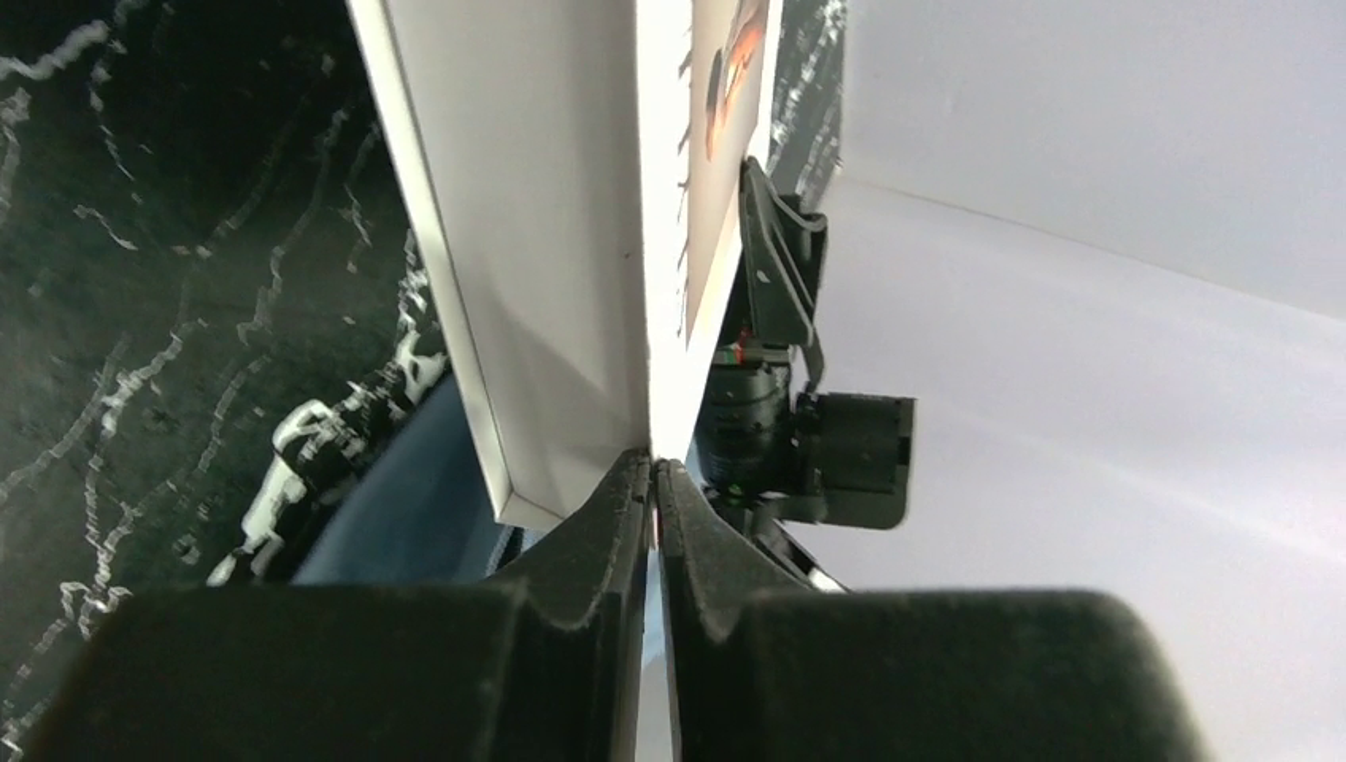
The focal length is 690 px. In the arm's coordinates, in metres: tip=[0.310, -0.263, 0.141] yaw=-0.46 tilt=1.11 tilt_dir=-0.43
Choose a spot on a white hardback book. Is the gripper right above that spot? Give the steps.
White hardback book: at (576, 110)
Where the gripper would land: (559, 431)
Offset right in the image ≈ 0.008 m
Offset up in the image ≈ 0.073 m
Image right, in the arm's axes = (cos(yaw), sin(yaw)) = (cos(-0.46), sin(-0.46)) = (0.896, -0.444)
Image up, in the arm's axes = (-sin(yaw), cos(yaw)) = (0.444, 0.896)
Move = offset right * image right + offset up * image up = 0.008 * (0.896, -0.444) + 0.073 * (0.444, 0.896) = (0.040, 0.062) m
Target = tip + move = (0.310, -0.263) + (0.040, 0.062) = (0.350, -0.201) m
Distance to move = sqrt(0.040^2 + 0.062^2) = 0.074 m
Lined up (within 0.02 m)? 0.074 >= 0.02, so no
